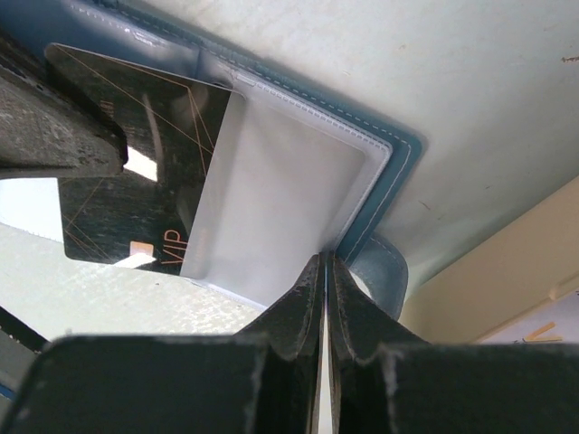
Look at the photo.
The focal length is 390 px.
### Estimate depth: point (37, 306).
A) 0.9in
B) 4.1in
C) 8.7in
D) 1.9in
C

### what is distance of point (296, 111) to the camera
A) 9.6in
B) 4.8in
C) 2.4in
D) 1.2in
B

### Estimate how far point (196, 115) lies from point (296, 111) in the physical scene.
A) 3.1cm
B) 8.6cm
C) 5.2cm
A

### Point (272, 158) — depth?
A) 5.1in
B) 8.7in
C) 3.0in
A

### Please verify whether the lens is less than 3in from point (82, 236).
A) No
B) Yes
A

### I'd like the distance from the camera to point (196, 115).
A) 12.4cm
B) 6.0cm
A

